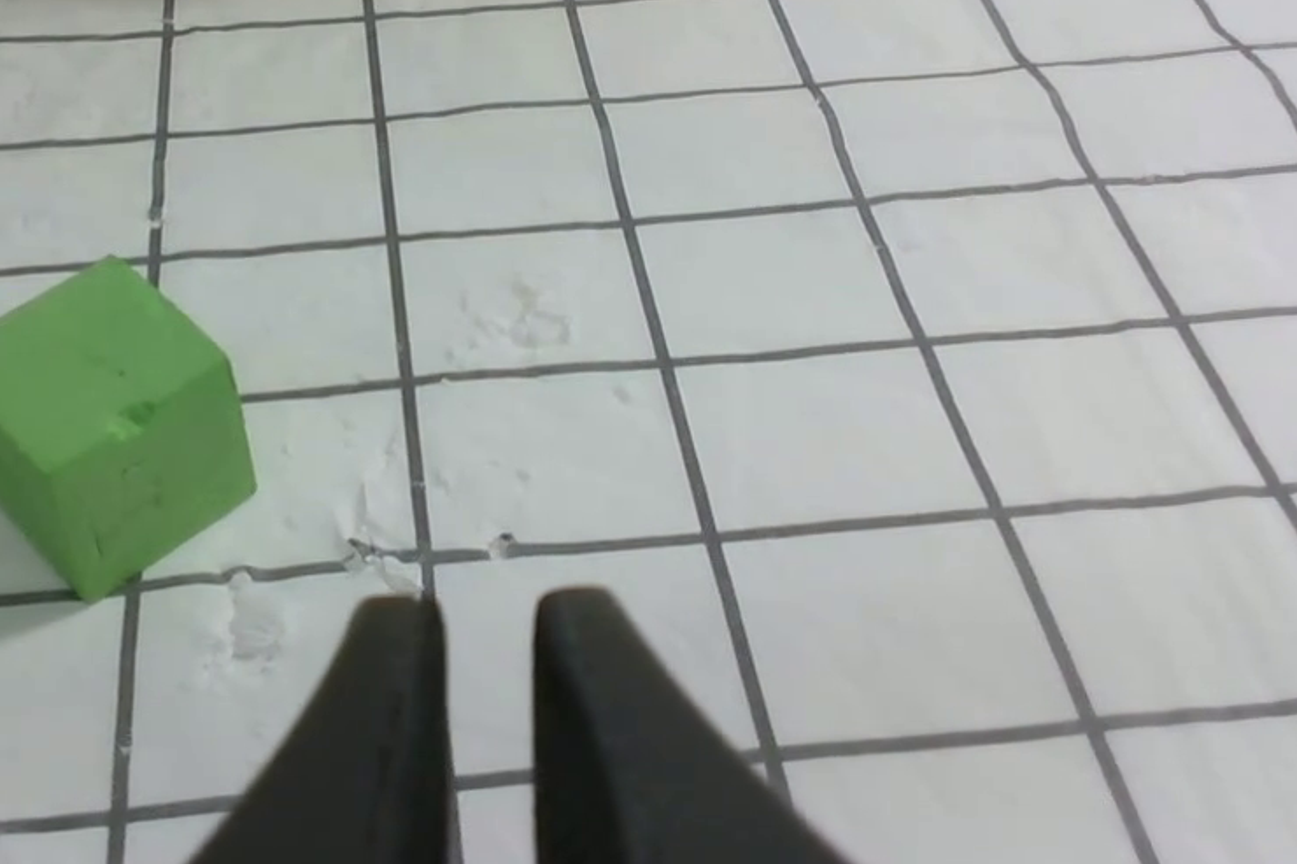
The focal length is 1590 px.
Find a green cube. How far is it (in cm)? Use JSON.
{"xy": [93, 382], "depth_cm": 24.9}
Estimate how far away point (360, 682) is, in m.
0.099
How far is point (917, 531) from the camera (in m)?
0.268
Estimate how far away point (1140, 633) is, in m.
0.253
